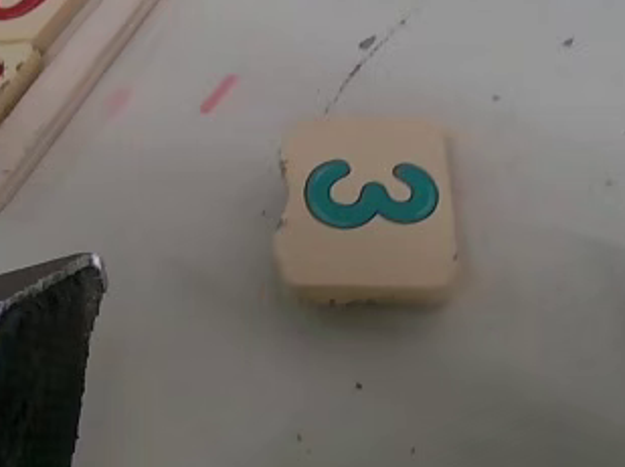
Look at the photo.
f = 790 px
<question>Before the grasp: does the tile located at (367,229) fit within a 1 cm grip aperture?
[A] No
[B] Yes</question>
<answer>[A] No</answer>
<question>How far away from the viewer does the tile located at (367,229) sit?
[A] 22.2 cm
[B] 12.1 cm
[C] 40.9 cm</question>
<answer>[B] 12.1 cm</answer>
